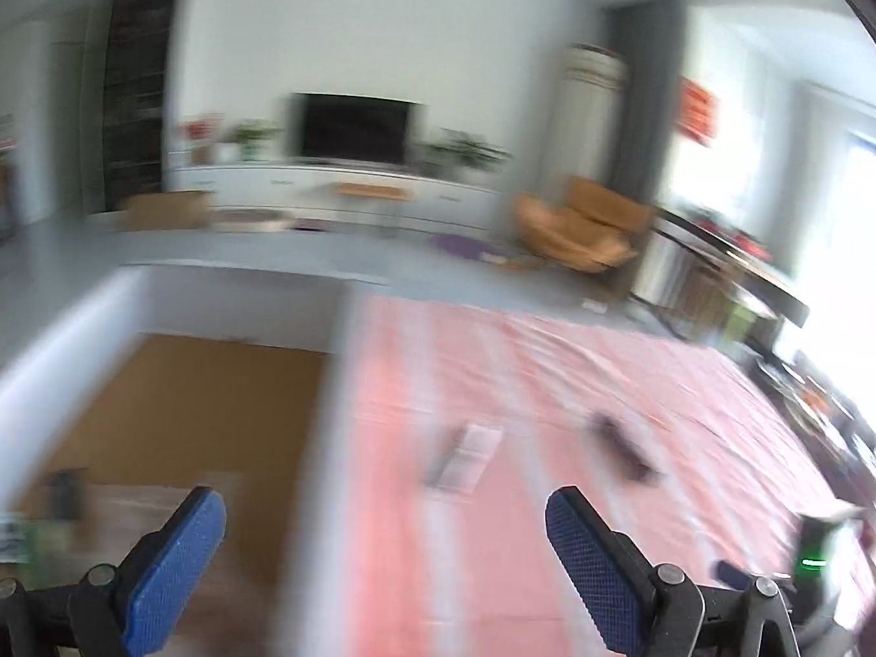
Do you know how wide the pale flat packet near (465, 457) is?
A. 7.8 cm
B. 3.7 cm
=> B.
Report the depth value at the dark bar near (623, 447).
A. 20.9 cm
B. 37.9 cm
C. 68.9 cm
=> B.
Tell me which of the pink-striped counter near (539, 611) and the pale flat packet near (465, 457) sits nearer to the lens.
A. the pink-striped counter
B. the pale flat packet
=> A.
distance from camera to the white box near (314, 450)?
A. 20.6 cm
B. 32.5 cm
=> B.
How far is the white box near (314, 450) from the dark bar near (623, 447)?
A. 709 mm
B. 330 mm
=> B.
